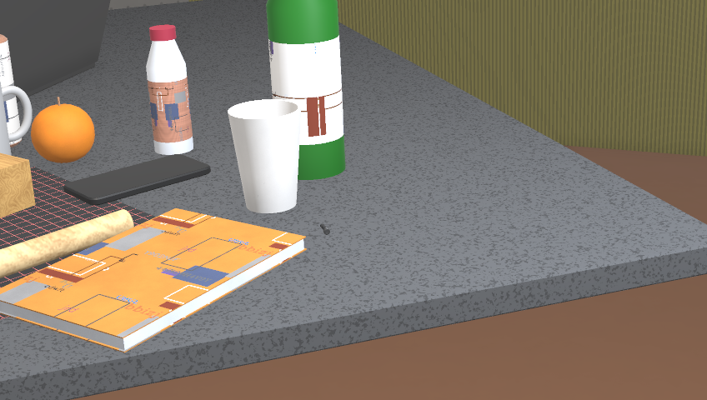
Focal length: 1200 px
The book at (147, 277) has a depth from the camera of 1.03 meters.
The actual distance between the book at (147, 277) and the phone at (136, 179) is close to 0.29 meters.
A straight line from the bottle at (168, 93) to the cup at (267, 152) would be 0.25 meters long.
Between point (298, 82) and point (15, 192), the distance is 0.31 meters.
